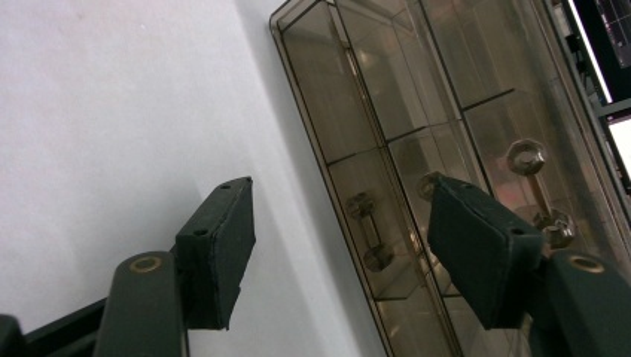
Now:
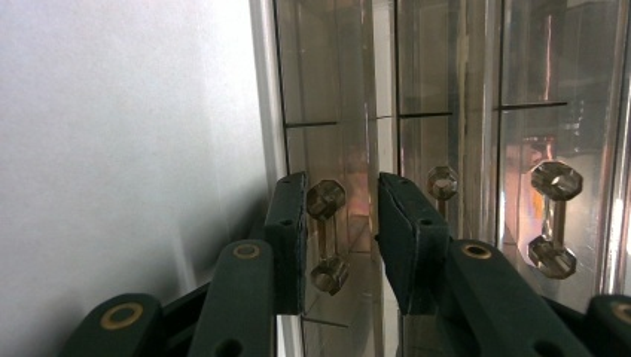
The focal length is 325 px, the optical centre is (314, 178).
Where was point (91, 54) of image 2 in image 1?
[151, 171]
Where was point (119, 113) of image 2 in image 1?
[171, 198]
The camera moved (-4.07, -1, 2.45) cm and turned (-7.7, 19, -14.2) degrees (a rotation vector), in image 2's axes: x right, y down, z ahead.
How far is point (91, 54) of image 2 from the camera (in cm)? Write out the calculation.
Match in image 1: (151, 171)
Lens distortion: small
With the camera's turn undone = (151, 171) rotated by (7.7, -19, 14.2) degrees = (-8, 50)
Parallax in x = -8 − 91 = -99 px
Pixels from centre = -8 − 314 = -322 px
Depth = (focal length × move right − pixels from centre × move ahead) ÷ parallax = (325 × (-4.07) − (-322) × 2.45) ÷ (-99) = (-1322.75 − (-788.9)) ÷ (-99) = -533.85 ÷ (-99) = 5.4 cm
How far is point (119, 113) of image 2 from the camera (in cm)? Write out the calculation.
Match in image 1: (171, 198)
Lens distortion: small
With the camera's turn undone = (171, 198) rotated by (7.7, -19, 14.2) degrees = (18, 93)
Parallax in x = 18 − 119 = -101 px
Pixels from centre = 18 − 314 = -296 px
Depth = (focal length × move right − pixels from centre × move ahead) ÷ parallax = (325 × (-4.07) − (-296) × 2.45) ÷ (-101) = (-1322.75 − (-725.2)) ÷ (-101) = -597.55 ÷ (-101) = 5.9 cm
